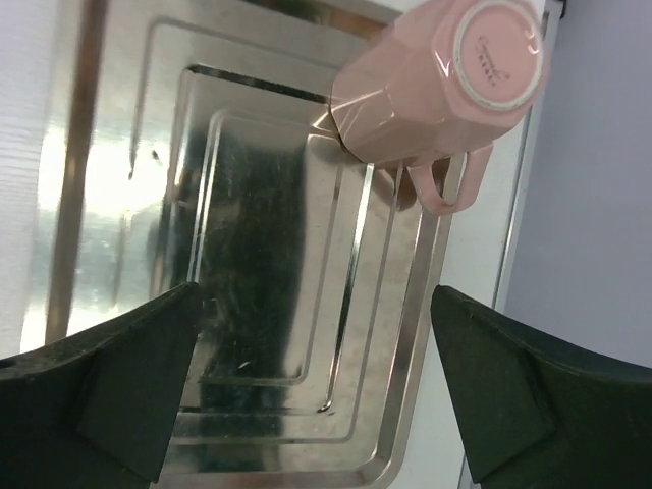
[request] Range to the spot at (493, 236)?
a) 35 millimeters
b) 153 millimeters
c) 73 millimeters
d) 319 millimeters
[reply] d
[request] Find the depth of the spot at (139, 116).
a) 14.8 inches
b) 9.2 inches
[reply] b
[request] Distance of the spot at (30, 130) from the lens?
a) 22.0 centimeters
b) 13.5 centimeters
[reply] a
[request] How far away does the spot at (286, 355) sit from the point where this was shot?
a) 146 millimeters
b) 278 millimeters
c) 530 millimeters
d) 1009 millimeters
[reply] b
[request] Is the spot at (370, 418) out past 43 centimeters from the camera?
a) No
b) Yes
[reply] a
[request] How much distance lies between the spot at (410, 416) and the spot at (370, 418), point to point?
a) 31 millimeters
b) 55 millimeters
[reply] a
